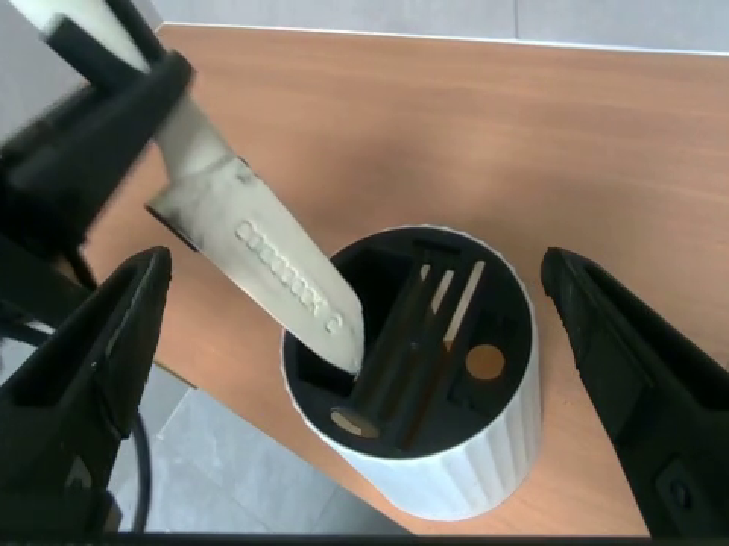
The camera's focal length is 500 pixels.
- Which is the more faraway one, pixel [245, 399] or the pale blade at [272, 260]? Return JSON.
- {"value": "pixel [245, 399]"}
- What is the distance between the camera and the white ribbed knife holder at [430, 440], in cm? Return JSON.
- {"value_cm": 25.6}
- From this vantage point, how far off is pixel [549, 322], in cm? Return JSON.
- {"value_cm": 47.9}
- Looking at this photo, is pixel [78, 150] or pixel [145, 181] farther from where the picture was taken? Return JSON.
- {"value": "pixel [145, 181]"}
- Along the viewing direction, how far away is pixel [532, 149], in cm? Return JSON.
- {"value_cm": 61.0}
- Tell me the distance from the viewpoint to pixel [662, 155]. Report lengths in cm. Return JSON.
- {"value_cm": 55.3}
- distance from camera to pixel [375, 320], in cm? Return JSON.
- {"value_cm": 30.7}
